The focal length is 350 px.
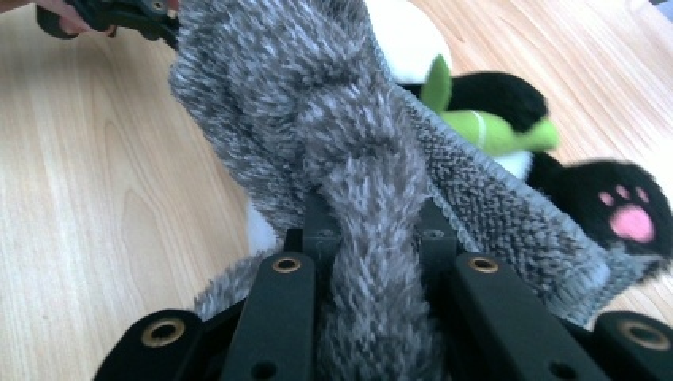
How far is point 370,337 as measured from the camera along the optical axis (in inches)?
2.70

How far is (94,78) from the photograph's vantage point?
262mm

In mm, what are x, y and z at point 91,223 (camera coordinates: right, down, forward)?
(-158, 21, 222)

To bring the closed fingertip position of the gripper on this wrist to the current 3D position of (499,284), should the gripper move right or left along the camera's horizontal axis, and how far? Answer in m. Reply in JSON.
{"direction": "right", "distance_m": 0.023}

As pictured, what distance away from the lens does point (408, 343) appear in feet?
0.23

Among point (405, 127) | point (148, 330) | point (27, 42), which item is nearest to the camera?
point (148, 330)

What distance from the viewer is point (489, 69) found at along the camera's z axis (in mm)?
279

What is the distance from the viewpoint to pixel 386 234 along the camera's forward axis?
7.7 cm

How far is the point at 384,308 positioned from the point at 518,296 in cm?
2.5

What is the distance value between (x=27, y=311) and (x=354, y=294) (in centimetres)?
23.1

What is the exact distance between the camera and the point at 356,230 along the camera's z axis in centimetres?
7.9

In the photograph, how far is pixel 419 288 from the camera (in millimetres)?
76

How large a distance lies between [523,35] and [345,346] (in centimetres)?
32.1

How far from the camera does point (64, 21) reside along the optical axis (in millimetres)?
216

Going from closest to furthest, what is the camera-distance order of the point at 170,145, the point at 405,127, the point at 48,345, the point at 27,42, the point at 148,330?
the point at 148,330, the point at 405,127, the point at 48,345, the point at 170,145, the point at 27,42

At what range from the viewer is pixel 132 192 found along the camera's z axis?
9.06 inches

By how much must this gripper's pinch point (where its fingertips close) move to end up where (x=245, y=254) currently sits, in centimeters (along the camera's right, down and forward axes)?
(-6.6, 3.2, 10.5)

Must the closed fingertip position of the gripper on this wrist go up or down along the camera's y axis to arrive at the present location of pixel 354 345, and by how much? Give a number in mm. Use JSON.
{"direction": "down", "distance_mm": 23}

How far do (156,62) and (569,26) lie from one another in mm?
350

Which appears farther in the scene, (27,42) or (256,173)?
(27,42)

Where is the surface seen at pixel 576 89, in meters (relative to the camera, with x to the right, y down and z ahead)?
(0.195, -0.082, 0.275)

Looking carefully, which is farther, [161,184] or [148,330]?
[161,184]

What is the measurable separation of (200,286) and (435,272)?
17.3 centimetres

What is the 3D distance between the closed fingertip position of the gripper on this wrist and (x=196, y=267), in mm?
145

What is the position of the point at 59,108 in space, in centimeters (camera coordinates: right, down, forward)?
(-20.2, -6.1, 25.1)

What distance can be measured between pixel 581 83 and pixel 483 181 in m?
0.26

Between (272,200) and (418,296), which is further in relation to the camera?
(272,200)
